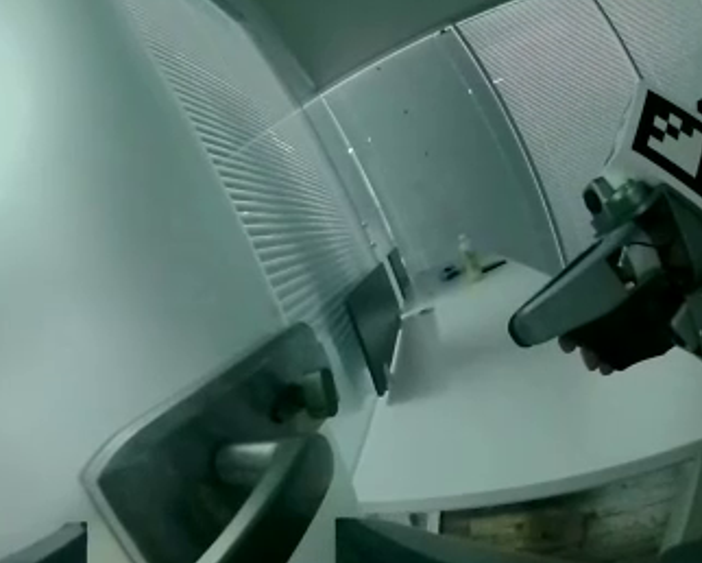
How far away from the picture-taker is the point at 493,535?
99.1cm

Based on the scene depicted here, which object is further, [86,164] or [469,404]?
[469,404]

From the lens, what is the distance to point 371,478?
464 millimetres

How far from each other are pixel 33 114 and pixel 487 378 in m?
0.807

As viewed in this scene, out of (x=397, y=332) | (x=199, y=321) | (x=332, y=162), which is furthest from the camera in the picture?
(x=332, y=162)

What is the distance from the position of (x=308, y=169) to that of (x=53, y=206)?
957mm

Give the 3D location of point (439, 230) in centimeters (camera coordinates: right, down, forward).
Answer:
(66.7, -38.9, 269.8)

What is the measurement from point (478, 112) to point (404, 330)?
2.069 m

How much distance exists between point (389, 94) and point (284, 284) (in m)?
2.589

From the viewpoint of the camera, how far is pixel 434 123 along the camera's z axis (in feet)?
8.628

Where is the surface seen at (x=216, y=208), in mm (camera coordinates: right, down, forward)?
(-175, -107, 436)

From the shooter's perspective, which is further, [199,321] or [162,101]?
[162,101]

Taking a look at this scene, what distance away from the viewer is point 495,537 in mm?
978

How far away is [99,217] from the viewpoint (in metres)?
0.235

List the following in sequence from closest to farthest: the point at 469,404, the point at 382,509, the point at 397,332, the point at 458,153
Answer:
the point at 382,509, the point at 469,404, the point at 397,332, the point at 458,153

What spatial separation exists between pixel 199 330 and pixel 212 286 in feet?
0.220

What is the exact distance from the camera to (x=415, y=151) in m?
2.668

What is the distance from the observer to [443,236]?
269.8cm

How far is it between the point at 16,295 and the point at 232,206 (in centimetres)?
36.8

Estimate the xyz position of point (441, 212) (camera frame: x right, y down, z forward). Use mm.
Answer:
(683, -517, 2686)

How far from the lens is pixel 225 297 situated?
0.367 metres

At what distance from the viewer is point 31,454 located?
10.8 centimetres
